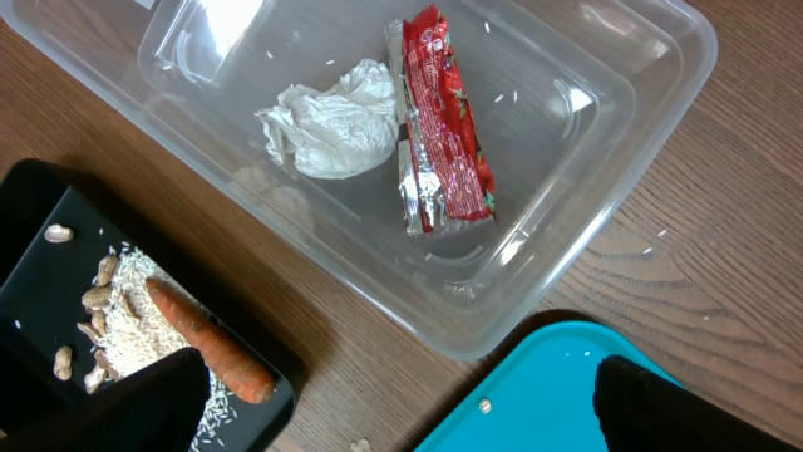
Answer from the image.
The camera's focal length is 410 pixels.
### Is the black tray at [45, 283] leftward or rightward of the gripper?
left

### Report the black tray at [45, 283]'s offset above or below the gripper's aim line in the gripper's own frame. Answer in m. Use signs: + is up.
-0.116

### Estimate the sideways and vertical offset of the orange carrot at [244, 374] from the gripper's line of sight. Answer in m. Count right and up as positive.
-0.112, -0.149

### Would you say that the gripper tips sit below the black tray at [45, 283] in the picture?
yes

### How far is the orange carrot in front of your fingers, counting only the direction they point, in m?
0.142

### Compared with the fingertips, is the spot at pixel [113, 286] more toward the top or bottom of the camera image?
top

